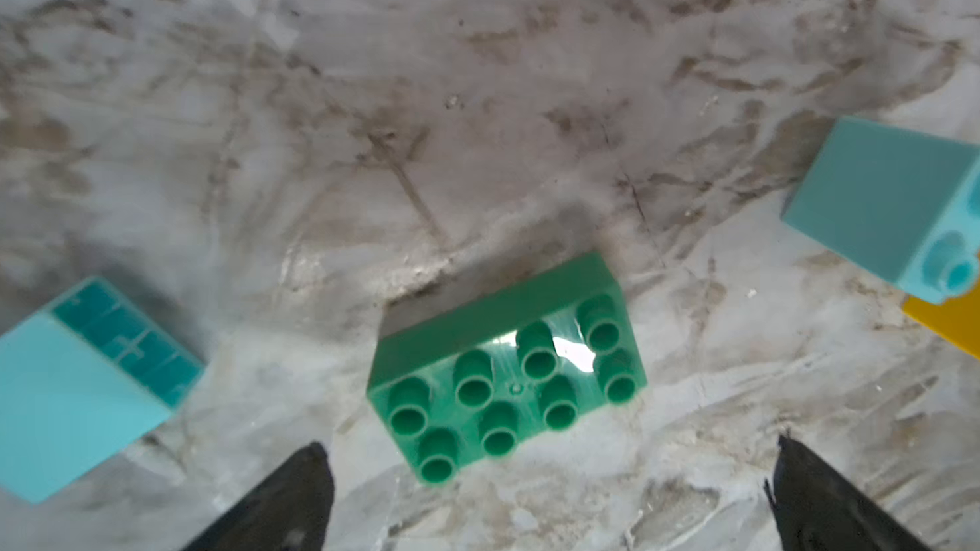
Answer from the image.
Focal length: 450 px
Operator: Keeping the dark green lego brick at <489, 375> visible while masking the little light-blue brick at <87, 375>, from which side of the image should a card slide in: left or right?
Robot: left
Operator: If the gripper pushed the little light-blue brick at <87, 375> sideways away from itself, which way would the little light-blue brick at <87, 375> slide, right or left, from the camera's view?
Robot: left
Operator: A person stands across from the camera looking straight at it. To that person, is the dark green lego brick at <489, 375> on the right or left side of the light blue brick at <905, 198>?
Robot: right
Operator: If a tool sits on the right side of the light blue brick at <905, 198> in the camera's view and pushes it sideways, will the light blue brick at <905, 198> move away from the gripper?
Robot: no
